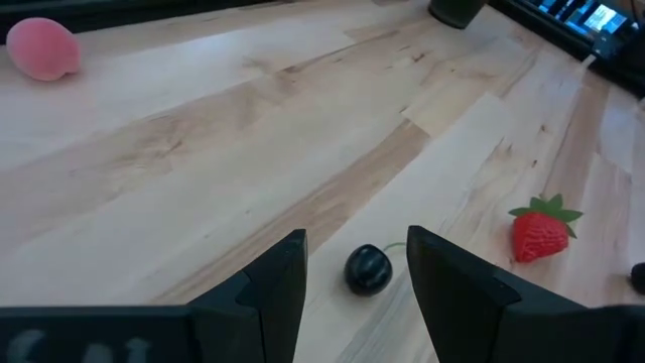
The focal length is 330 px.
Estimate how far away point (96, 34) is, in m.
0.24
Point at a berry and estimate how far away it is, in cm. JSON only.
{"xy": [367, 269], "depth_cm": 16.6}
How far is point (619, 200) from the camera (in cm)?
31.5
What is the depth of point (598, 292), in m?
0.23
